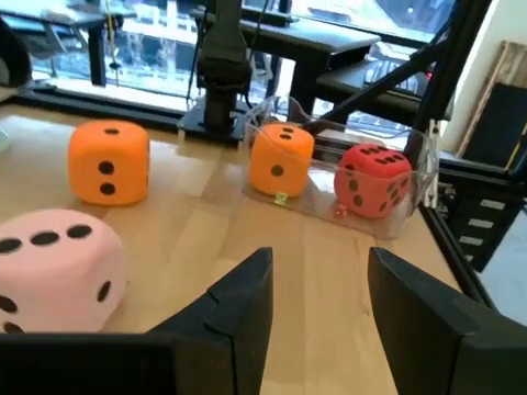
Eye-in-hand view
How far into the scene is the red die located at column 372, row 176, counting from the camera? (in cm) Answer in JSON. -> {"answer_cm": 47.4}
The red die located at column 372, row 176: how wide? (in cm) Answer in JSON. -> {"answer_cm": 9.6}
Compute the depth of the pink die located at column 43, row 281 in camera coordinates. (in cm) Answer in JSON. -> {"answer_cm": 22.5}
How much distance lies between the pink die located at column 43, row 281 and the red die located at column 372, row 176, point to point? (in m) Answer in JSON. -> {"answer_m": 0.379}
